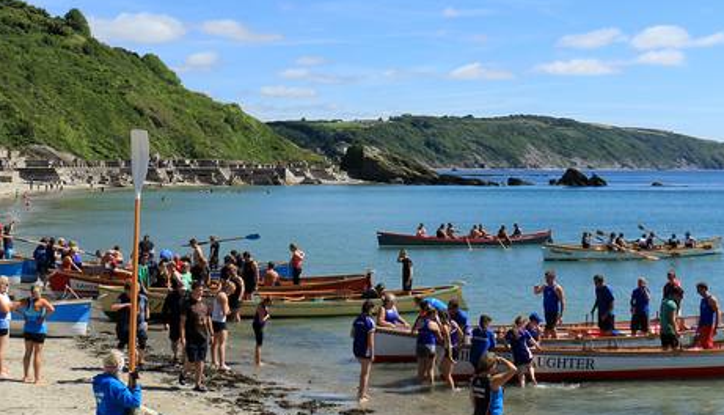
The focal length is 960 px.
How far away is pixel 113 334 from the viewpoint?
22632 millimetres

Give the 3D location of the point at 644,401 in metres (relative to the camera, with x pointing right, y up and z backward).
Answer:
(5.09, -3.50, -17.22)

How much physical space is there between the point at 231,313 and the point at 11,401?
790 centimetres

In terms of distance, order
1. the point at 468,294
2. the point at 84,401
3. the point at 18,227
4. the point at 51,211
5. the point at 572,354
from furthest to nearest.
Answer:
1. the point at 51,211
2. the point at 18,227
3. the point at 468,294
4. the point at 572,354
5. the point at 84,401

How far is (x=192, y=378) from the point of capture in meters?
17.3

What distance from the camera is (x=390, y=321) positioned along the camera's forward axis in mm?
19834

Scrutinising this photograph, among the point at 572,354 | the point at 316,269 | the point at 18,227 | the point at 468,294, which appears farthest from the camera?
the point at 18,227

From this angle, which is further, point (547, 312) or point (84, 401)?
point (547, 312)

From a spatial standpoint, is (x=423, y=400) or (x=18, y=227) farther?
(x=18, y=227)

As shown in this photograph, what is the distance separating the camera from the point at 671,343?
19074 millimetres

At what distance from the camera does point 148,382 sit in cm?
1665

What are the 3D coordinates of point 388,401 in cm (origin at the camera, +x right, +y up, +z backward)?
(47, -337, -1658)

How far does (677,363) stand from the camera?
18.8 metres

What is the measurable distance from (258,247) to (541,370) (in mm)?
35157

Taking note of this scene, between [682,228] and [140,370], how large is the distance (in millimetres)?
68777

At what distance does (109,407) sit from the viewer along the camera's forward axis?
862 centimetres

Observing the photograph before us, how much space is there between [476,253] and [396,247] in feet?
14.8

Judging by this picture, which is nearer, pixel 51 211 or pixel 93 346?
pixel 93 346

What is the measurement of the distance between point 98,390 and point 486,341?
8830mm

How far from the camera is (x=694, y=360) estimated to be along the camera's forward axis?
62.0 feet

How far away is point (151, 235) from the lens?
187 ft

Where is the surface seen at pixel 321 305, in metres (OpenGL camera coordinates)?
(-1.11, -2.67, -25.93)

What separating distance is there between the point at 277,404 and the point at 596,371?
640cm
